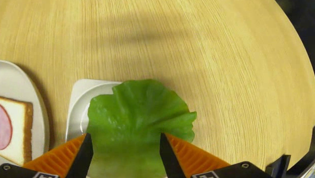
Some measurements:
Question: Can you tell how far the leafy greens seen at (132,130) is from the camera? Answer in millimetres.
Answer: 155 mm.

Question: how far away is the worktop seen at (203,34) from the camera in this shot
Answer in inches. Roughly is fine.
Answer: 9 in.

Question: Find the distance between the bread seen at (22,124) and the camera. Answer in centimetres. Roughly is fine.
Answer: 15 cm.

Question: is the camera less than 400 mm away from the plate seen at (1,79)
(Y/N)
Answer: Y.

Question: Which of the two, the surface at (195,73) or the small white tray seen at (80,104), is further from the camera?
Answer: The surface at (195,73).

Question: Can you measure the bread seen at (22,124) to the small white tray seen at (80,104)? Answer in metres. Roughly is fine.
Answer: 0.09 m.

